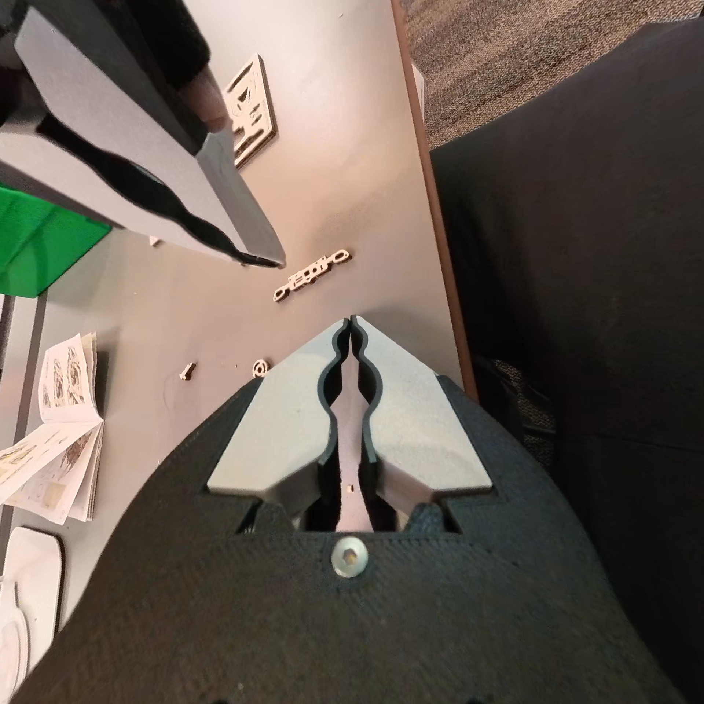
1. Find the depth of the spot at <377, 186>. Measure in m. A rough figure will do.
Estimated at 0.16 metres.
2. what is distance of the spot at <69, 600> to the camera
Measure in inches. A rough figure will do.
Maybe 11 inches.
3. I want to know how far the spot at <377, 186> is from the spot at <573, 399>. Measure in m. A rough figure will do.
Looks like 0.15 metres.
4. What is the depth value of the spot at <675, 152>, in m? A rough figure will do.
The depth is 0.12 metres.
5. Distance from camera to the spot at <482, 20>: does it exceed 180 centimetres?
No
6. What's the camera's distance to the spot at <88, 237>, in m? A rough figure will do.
Estimated at 0.35 metres.
